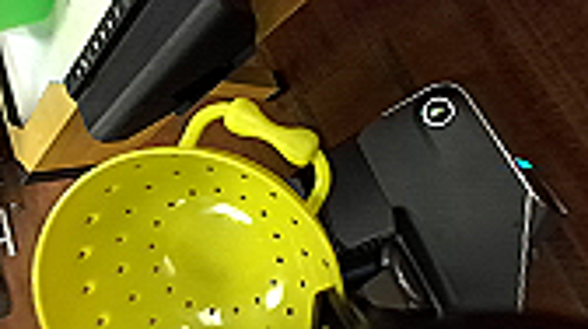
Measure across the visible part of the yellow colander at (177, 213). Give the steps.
True size ≈ 12.7 cm
Endpoints: (54, 213), (313, 213)
Size in the image = 313 - 54 = 259 px
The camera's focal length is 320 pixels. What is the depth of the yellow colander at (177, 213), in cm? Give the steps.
Distance = focal length · true size / size in the image = 320 · 12.7 / 259 = 15.7 cm
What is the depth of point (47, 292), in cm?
15.3
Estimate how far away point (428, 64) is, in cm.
84.3
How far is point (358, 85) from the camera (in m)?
0.957
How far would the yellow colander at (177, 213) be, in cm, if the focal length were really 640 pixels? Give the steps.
Distance = focal length · true size / size in the image = 640 · 12.7 / 259 = 31.4 cm
